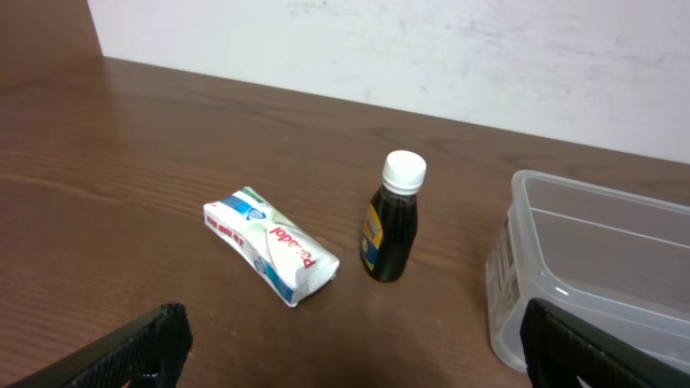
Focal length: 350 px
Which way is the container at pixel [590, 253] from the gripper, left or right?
Right.
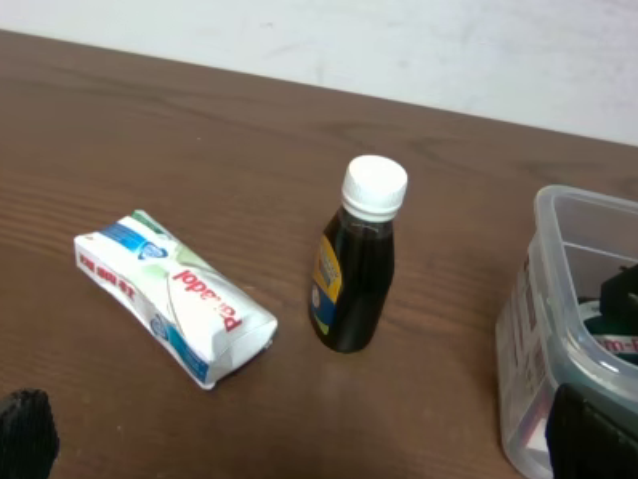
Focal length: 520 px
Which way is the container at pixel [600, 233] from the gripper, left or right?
Right.
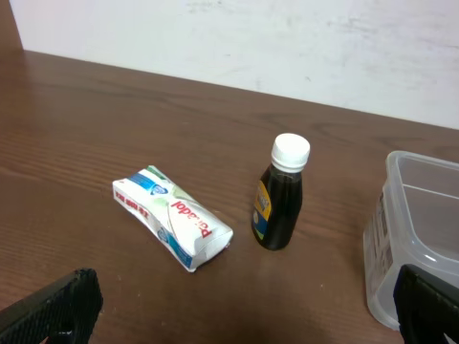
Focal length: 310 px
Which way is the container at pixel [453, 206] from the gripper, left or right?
Right.
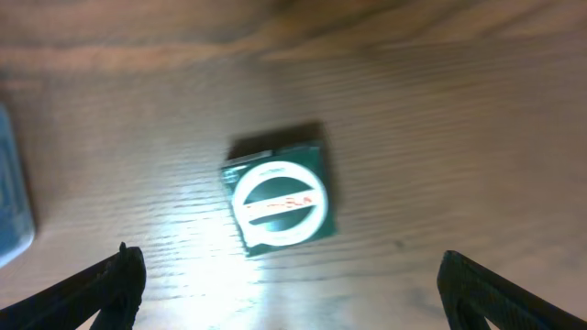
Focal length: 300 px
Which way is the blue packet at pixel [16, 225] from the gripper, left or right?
Left.
